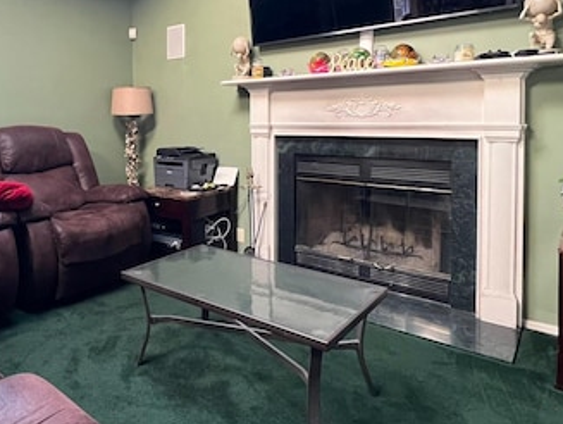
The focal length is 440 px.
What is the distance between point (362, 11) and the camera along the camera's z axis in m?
2.57

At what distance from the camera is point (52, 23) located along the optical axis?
9.77 feet

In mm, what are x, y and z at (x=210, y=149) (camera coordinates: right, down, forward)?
(-571, -506, 3376)

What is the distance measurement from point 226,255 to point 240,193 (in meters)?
1.12

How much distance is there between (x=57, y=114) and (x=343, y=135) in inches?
87.1

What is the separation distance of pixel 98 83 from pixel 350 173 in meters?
2.21

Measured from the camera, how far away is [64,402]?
39.9 inches

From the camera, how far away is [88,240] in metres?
2.34

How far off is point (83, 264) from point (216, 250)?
31.1 inches

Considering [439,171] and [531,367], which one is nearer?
[531,367]

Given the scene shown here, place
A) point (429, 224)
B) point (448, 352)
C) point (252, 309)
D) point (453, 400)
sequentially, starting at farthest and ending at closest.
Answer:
point (429, 224) > point (448, 352) > point (453, 400) > point (252, 309)

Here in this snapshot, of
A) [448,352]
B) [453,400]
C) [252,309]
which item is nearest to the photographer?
[252,309]

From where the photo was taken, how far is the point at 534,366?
2256 millimetres

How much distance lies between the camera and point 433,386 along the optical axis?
6.69ft

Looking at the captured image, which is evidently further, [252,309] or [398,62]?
[398,62]

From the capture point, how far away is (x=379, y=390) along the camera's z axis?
1.96m

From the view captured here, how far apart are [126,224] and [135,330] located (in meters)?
0.66

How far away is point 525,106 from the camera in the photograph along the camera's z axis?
2.39m

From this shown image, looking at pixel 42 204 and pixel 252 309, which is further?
pixel 42 204

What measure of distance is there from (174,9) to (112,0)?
2.12ft

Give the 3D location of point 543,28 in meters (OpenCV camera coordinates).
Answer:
(1.16, -0.87, 2.21)

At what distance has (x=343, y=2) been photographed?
2.60 m

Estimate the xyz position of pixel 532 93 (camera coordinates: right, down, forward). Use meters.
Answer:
(1.17, -0.60, 2.38)
